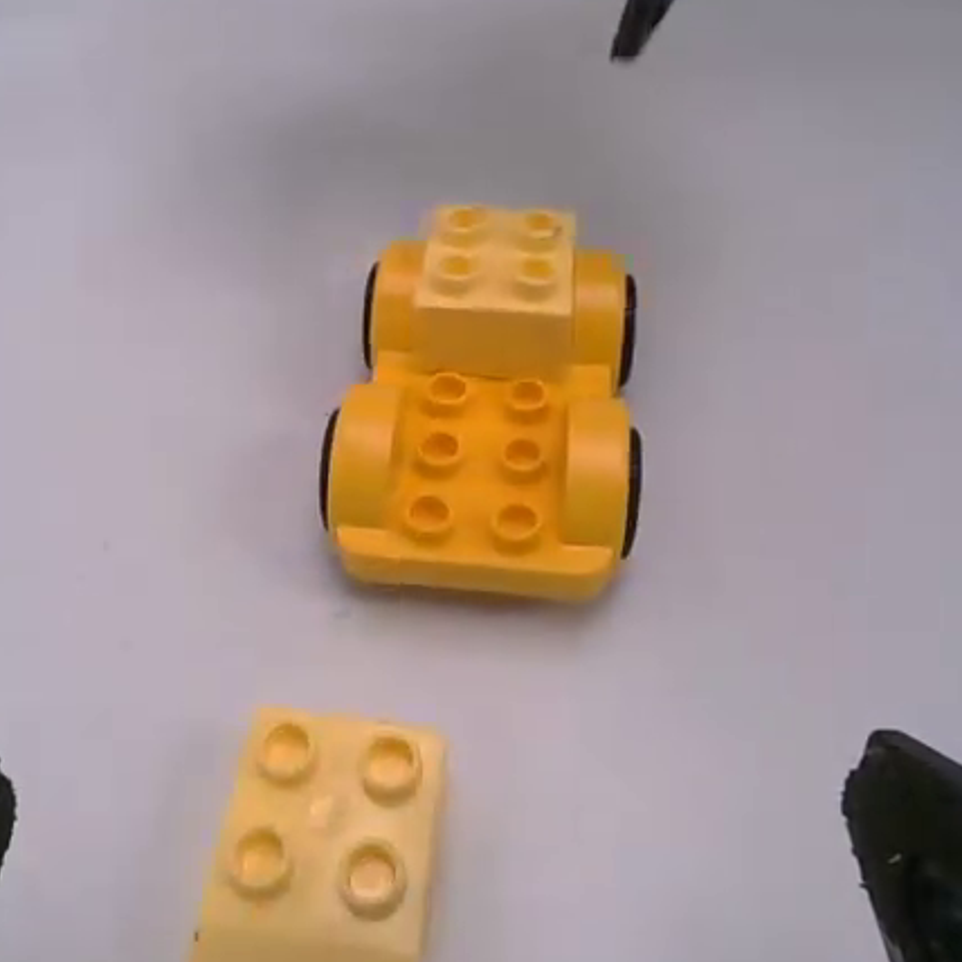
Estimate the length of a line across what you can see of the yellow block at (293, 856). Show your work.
Physical span ≈ 3.1 cm
Edge pixels: (219, 847), (433, 874)
Span in the image = √((433 − 219)² + (874 − 847)²) = 216 px
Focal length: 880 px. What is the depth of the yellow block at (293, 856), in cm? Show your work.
Distance = focal length × physical span ÷ span in the image = 880 × 3.1 ÷ 216 = 12.6 cm
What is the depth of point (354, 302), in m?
0.240
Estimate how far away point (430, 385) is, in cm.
18.2
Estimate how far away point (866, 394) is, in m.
0.211
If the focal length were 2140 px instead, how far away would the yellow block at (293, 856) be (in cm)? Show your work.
Distance = focal length × physical span ÷ span in the image = 2140 × 3.1 ÷ 216 = 30.7 cm
